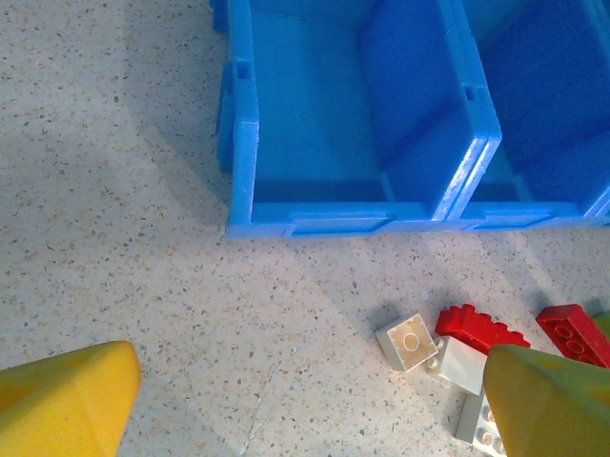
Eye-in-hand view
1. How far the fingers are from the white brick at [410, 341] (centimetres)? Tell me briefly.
The white brick at [410, 341] is 19.9 cm away.
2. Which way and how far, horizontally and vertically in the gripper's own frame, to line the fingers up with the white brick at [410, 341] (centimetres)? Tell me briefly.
Go 7.3 cm to the right and 12.4 cm down.
